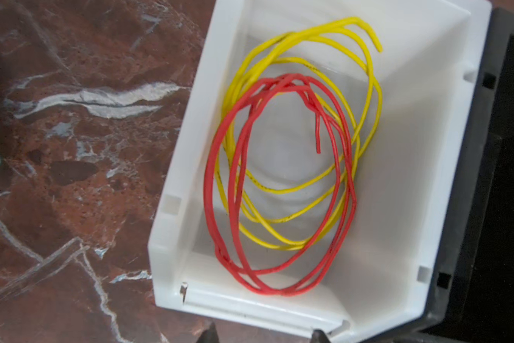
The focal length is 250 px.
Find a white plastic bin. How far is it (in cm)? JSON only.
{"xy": [427, 18], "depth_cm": 12.4}
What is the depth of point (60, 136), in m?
0.162
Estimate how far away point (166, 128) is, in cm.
17.2
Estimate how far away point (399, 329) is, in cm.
12.8
